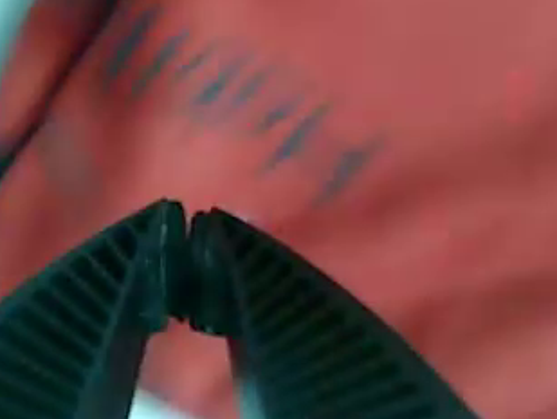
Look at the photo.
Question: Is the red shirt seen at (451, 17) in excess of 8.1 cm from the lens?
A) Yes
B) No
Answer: A)

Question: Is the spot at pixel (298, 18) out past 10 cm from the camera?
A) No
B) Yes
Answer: B)

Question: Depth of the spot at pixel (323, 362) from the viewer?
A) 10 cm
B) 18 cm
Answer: A)

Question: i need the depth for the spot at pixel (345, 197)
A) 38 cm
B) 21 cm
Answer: B)

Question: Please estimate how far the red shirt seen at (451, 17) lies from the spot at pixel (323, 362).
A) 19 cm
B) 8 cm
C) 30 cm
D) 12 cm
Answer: D)

